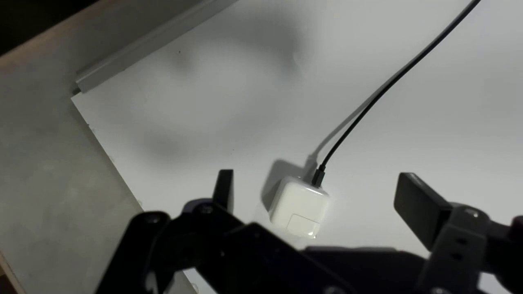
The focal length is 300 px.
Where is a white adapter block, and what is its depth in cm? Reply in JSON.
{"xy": [300, 202], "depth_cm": 26.3}
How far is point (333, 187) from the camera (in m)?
0.294
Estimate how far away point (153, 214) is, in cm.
10.8
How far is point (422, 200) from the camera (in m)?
0.135
